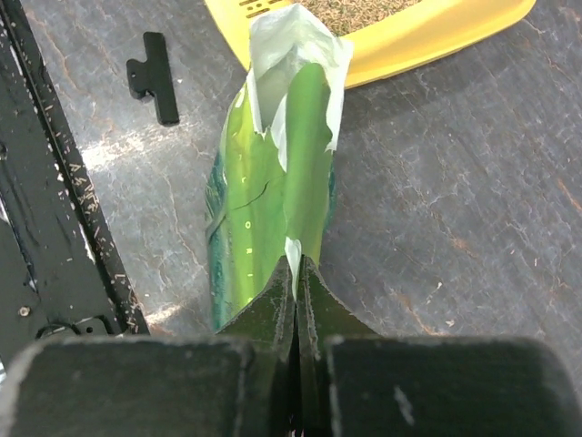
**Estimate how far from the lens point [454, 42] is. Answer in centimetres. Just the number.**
39.7

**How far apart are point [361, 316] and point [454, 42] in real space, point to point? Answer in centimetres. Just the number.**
31.1

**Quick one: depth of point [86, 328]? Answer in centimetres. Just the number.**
39.5

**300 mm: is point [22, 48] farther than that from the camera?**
Yes

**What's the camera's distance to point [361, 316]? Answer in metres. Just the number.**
0.450

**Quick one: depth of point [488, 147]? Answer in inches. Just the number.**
19.3

